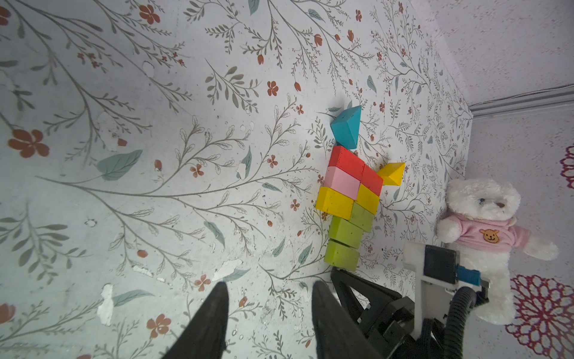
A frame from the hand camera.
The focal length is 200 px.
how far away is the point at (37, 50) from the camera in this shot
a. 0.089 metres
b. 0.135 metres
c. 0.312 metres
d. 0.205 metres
b.

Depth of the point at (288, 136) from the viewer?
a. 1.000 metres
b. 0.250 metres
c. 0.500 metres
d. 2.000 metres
b.

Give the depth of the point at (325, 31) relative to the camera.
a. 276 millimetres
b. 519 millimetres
a.

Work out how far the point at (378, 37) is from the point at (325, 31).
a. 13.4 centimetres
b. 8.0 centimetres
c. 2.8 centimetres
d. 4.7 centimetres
a.

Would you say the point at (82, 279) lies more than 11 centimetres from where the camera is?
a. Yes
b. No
a.

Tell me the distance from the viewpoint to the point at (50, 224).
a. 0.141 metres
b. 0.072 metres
a.

